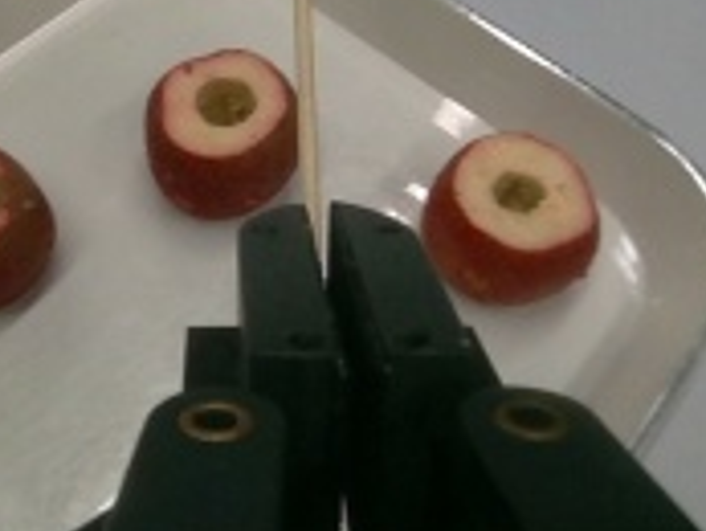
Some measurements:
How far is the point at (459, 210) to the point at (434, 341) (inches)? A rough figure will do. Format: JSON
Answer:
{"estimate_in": 3}
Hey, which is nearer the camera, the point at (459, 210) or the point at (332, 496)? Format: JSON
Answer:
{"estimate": "point at (332, 496)"}
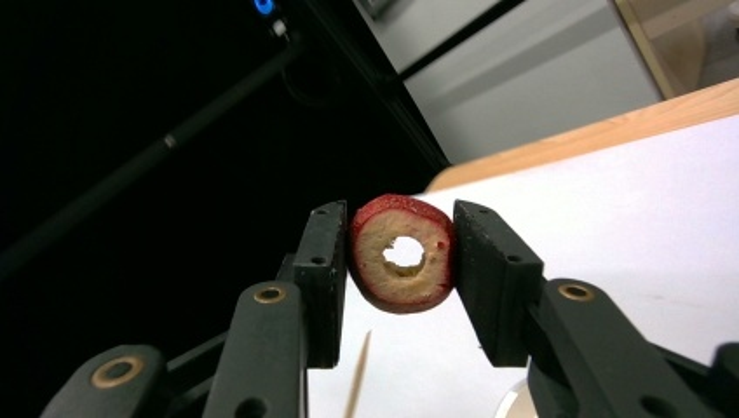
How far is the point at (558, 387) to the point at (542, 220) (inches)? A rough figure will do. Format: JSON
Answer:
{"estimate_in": 12}
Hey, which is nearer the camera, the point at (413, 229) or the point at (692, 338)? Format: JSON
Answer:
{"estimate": "point at (413, 229)"}
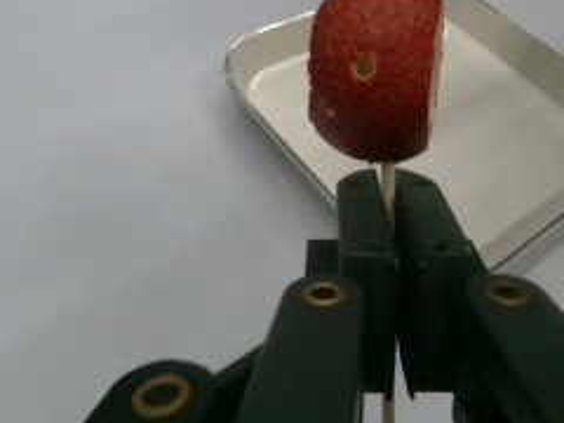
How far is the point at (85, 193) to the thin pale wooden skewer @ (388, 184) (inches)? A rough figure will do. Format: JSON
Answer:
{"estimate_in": 6}
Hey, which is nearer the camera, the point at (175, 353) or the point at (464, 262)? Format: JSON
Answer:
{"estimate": "point at (464, 262)"}
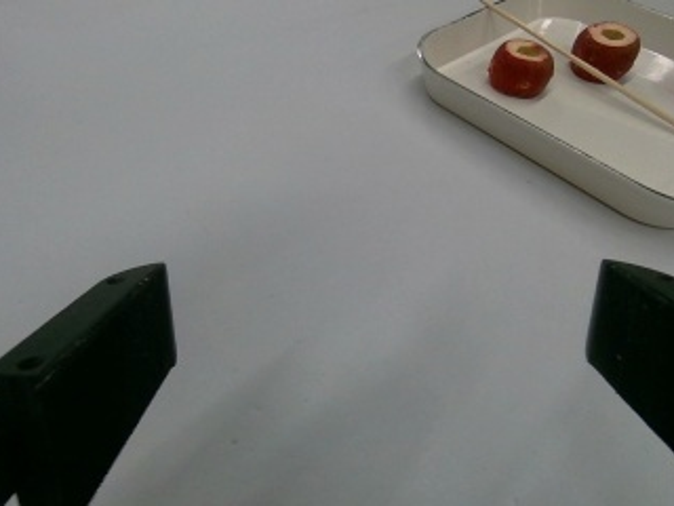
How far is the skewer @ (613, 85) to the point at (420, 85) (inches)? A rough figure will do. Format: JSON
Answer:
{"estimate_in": 4}
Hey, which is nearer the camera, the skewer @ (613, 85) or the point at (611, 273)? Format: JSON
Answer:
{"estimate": "point at (611, 273)"}
